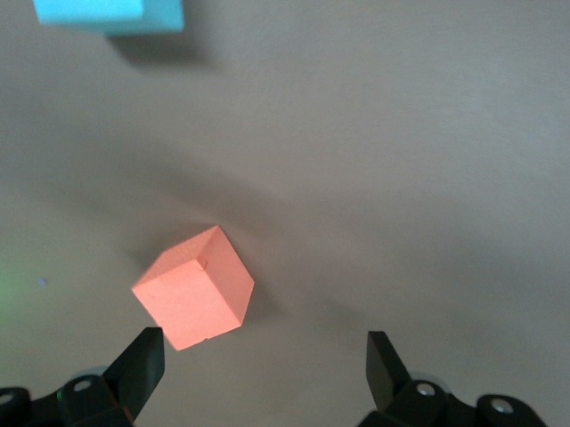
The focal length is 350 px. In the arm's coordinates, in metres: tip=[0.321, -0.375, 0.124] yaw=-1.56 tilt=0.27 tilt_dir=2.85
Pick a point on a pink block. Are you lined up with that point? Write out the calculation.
Pink block: pixel (194, 291)
Where the gripper would land: (288, 237)
Gap right in the picture ≈ -0.062 m
Gap up in the picture ≈ -0.017 m
Picture right, in the arm's axes = (cos(yaw), sin(yaw)) = (cos(-1.56), sin(-1.56)) = (0.011, -1.000)
Picture up, in the arm's axes = (-sin(yaw), cos(yaw)) = (1.000, 0.011)
Move = gap right · picture right + gap up · picture up = -0.062 · (0.011, -1.000) + (-0.017) · (1.000, 0.011) = (-0.018, 0.062) m
Goal = tip + move = (0.321, -0.375) + (-0.018, 0.062) = (0.303, -0.313) m
Length of the move = √((-0.018)² + 0.062²) = 0.065 m
Lined up (within 0.02 m)? 0.065 ≥ 0.02, so no
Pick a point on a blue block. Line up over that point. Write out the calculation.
Blue block: pixel (105, 17)
Where the gripper would land: (288, 237)
Gap right in the picture ≈ -0.091 m
Gap up in the picture ≈ 0.155 m
Picture right, in the arm's axes = (cos(yaw), sin(yaw)) = (cos(-1.56), sin(-1.56)) = (0.011, -1.000)
Picture up, in the arm's axes = (-sin(yaw), cos(yaw)) = (1.000, 0.011)
Move = gap right · picture right + gap up · picture up = -0.091 · (0.011, -1.000) + 0.155 · (1.000, 0.011) = (0.154, 0.093) m
Goal = tip + move = (0.321, -0.375) + (0.154, 0.093) = (0.475, -0.282) m
Length of the move = √(0.154² + 0.093²) = 0.180 m
Lined up already (within 0.02 m)? 0.180 ≥ 0.02, so no
